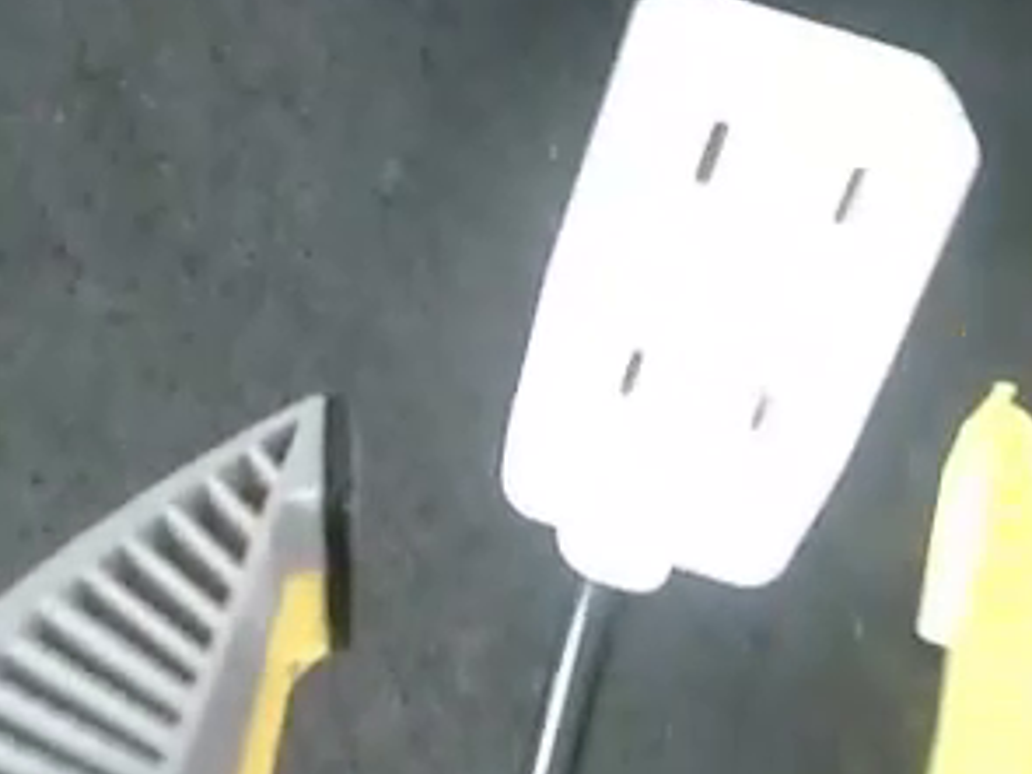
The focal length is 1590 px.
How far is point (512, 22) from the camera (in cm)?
15.5
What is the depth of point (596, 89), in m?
0.16
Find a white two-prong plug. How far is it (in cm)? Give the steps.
Pixel: (778, 169)
Edges: (638, 588), (825, 27)
Apparent size = √((825 - 638)² + (588 - 27)²) = 591 px
True size ≈ 6.0 cm
Depth = focal length · true size / apparent size = 1590 · 6.0 / 591 = 16.1 cm
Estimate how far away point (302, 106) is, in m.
0.16
